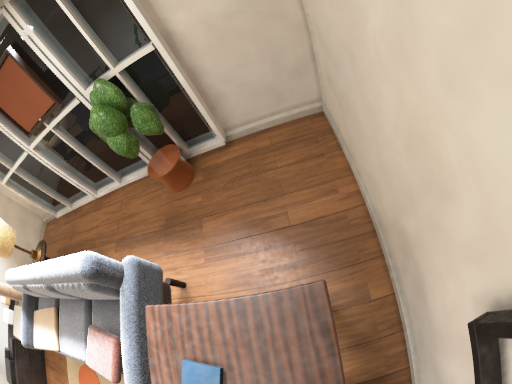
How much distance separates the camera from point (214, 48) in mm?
1584

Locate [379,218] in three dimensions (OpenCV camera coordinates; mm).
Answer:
(858, 184, 1449)

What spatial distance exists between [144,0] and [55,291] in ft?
7.201

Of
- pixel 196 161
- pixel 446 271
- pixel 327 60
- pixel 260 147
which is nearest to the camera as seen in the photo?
pixel 446 271

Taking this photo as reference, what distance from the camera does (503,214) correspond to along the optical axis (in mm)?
315

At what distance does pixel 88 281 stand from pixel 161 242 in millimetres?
1146

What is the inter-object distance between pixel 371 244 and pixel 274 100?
1555 mm

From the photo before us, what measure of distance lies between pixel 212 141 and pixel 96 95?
1238 mm

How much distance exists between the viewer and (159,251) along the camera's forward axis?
2.039m

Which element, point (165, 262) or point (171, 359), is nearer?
point (171, 359)

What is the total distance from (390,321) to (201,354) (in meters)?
1.201

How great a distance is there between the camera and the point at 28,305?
1.453 meters

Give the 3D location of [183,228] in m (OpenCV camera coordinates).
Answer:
(-0.676, 0.340, 2.073)

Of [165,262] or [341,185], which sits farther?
[165,262]

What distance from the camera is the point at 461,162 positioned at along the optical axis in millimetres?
459

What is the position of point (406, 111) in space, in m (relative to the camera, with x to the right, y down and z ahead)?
(0.553, -0.296, 0.692)

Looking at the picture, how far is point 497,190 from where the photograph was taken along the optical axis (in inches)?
12.94

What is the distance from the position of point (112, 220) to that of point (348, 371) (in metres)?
2.874

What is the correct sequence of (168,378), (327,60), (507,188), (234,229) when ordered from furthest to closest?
(234,229), (327,60), (168,378), (507,188)

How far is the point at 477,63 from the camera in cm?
27.4

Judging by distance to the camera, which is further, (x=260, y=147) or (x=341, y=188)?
(x=260, y=147)

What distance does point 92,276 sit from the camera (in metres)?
0.936

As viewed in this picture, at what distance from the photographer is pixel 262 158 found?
7.083 ft
